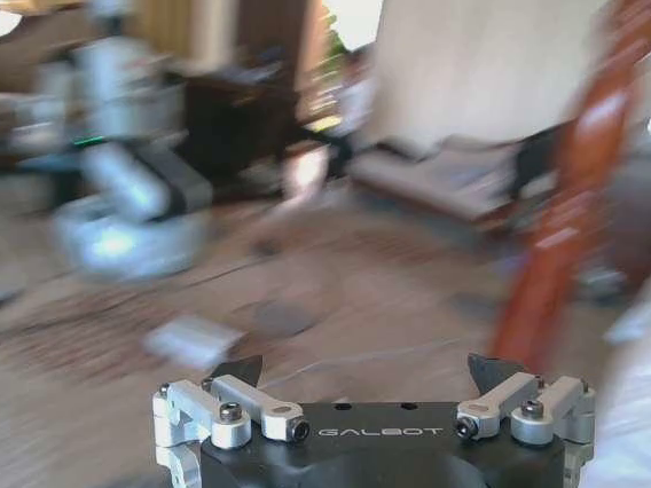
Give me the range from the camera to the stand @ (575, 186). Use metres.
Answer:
Somewhere near 0.55 m.
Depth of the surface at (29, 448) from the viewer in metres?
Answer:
The camera is 1.08 m from the surface at (29, 448).
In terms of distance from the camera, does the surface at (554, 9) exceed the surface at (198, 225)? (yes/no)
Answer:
Yes
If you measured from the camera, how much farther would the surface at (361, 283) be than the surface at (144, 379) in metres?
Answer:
Approximately 0.93 m.
